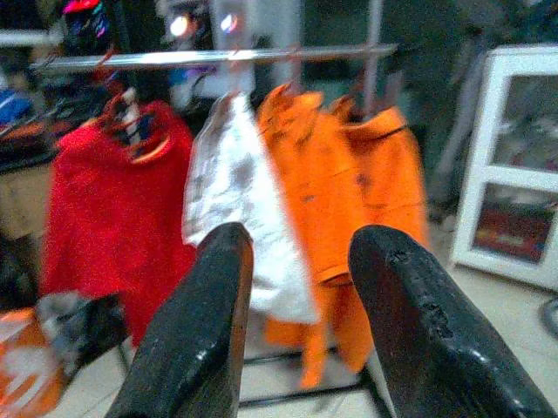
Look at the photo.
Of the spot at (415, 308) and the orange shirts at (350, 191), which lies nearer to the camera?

spot at (415, 308)

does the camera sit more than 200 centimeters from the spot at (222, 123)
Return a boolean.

false

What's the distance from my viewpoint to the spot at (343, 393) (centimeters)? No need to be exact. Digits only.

97

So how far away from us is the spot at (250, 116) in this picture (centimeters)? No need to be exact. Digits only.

62

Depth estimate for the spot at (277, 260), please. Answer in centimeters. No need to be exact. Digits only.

59

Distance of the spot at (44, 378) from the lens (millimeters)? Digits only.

893

